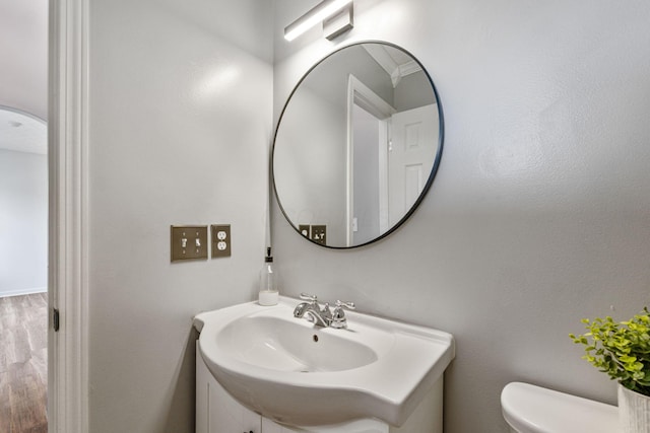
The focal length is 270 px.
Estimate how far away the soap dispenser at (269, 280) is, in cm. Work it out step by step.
Endpoints: (268, 246), (268, 306)
True size ≈ 26.3 cm
Apparent size = 306 - 246 = 60 px
Distance from the camera = focal length · true size / apparent size = 270 · 26.3 / 60 = 118.3 cm
